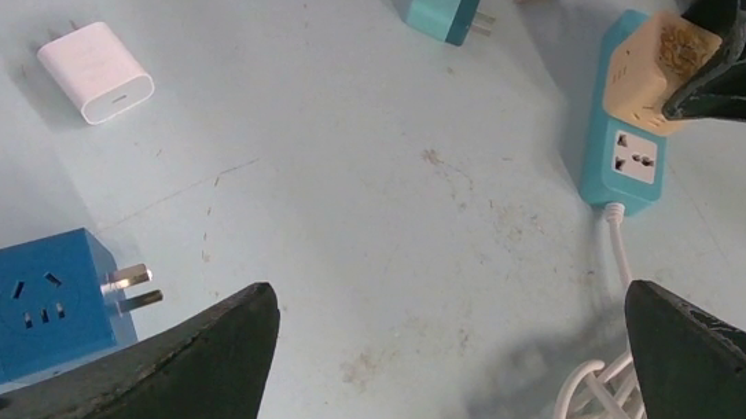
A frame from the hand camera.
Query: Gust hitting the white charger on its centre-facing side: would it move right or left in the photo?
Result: Left
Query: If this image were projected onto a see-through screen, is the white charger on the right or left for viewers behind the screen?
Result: Right
